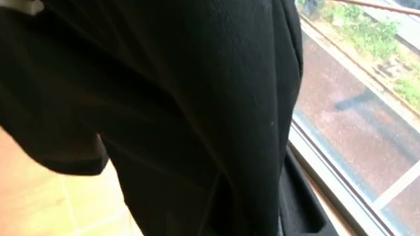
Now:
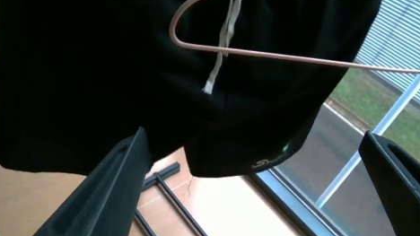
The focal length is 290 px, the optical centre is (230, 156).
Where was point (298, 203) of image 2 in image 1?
[353, 201]
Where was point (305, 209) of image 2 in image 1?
[360, 209]
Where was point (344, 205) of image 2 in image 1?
[405, 209]
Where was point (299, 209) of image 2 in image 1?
[353, 208]
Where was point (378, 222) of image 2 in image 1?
out of view
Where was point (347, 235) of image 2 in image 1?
out of view
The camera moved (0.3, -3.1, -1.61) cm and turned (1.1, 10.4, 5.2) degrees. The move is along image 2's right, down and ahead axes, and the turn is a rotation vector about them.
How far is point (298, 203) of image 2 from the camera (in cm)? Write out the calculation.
Match in image 1: (353, 201)
Lens distortion: small
With the camera's turn undone = (353, 201) rotated by (-1.1, -10.4, -5.2) degrees = (299, 196)
Parallax in y = 196 − 203 = -7 px, too small to triangulate
Estimated depth ≈ 123.8 cm
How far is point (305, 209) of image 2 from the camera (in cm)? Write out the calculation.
Match in image 1: (360, 209)
Lens distortion: small
With the camera's turn undone = (360, 209) rotated by (-1.1, -10.4, -5.2) degrees = (305, 202)
Parallax in y = 202 − 209 = -7 px, too small to triangulate
Estimated depth ≈ 122.2 cm
